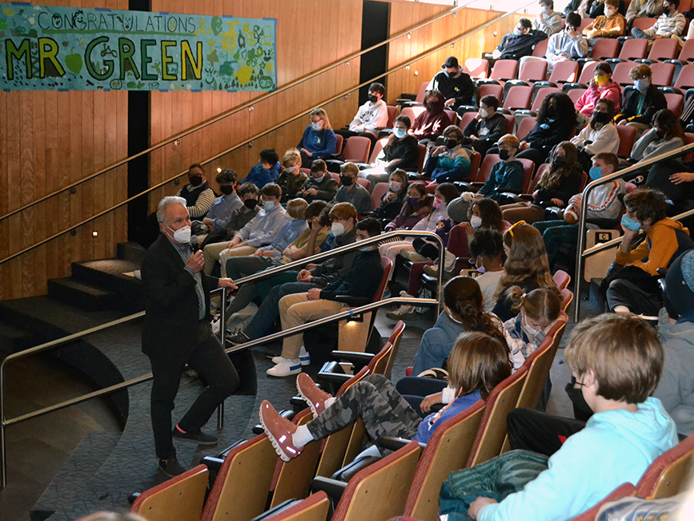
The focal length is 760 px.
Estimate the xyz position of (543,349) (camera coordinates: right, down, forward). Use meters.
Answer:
(0.67, 0.30, 2.60)

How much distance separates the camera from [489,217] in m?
4.59

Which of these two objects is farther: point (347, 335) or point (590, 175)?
point (590, 175)

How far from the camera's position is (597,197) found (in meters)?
5.14

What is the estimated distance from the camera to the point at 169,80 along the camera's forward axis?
7.80 meters

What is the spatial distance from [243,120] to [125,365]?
155 inches

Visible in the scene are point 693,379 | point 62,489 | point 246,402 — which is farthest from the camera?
point 246,402

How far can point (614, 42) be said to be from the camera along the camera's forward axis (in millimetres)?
8413

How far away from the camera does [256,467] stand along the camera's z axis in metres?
2.49

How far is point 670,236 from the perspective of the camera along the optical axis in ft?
13.1

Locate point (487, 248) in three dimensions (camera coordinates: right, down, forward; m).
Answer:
(0.73, -0.06, 3.94)

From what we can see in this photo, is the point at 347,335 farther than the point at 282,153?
No

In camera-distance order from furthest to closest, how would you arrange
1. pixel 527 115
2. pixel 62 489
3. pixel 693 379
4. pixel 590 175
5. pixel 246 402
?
1. pixel 527 115
2. pixel 590 175
3. pixel 246 402
4. pixel 62 489
5. pixel 693 379

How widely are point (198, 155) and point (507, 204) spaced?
12.6 ft

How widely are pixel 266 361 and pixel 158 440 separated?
1435mm

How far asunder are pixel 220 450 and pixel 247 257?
225 cm

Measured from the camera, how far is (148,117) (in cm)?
775

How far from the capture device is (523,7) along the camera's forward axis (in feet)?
33.3

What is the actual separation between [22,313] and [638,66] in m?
5.66

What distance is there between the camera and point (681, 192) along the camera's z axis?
5014 millimetres

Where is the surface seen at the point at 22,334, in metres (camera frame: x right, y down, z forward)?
(-2.79, 0.63, 6.51)

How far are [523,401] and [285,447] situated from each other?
83 cm
